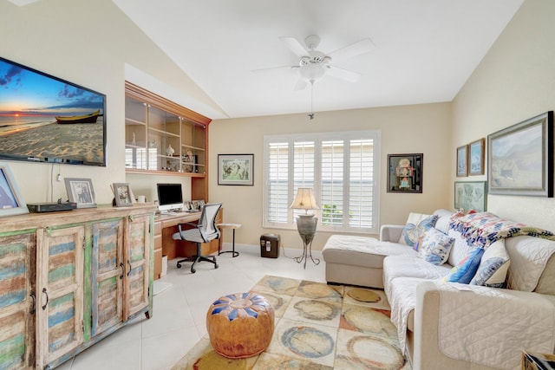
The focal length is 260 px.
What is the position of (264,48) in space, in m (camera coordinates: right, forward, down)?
(-0.15, 2.91, -1.55)

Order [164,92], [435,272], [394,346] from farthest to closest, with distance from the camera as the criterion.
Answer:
[164,92] > [435,272] > [394,346]

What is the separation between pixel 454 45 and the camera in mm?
2697

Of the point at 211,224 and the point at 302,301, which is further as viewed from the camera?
the point at 211,224

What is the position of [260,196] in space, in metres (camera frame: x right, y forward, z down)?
(-0.31, 4.72, 0.21)

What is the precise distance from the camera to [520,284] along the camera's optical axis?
158cm

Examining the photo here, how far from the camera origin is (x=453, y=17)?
7.70 feet

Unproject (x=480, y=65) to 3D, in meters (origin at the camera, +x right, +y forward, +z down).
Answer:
(2.29, 2.87, -1.35)

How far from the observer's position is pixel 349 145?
4219 millimetres

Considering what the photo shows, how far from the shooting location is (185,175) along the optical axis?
4.36 m

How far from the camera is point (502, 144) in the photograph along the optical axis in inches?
93.4

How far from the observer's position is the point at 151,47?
2963 millimetres

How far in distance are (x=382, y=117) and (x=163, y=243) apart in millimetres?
4043

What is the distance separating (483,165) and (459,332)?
2047 mm

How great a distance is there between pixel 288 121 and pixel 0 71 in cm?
353

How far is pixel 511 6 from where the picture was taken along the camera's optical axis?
2.17 metres

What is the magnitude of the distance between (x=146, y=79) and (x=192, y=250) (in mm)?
2740

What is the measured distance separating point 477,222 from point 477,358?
3.71 feet

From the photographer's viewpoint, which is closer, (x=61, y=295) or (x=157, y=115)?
(x=61, y=295)

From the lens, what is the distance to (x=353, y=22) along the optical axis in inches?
96.0

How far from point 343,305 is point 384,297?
545mm

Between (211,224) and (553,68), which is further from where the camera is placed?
(211,224)

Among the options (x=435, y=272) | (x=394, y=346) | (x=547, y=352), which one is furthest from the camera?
(x=435, y=272)
